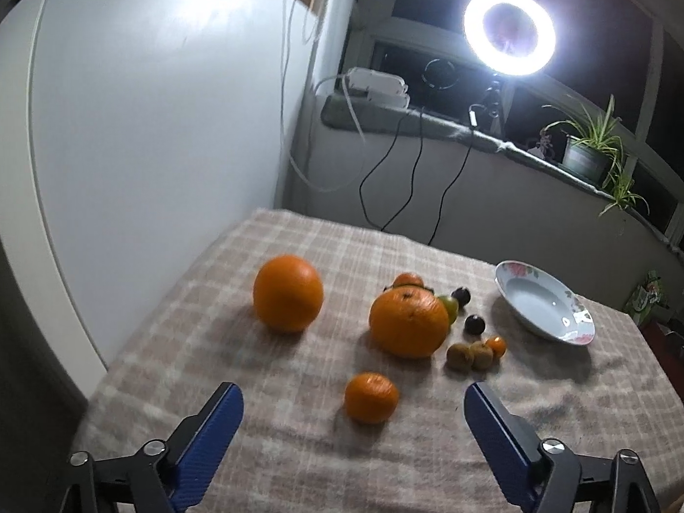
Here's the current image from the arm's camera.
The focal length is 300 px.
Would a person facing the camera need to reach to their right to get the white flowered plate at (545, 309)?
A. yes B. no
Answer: B
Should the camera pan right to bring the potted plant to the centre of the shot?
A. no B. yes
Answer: B
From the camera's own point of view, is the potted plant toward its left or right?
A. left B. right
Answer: B
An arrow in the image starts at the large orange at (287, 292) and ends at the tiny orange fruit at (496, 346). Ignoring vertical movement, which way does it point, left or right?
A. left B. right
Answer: B
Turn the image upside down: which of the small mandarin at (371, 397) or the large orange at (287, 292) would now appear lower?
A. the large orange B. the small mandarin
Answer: A
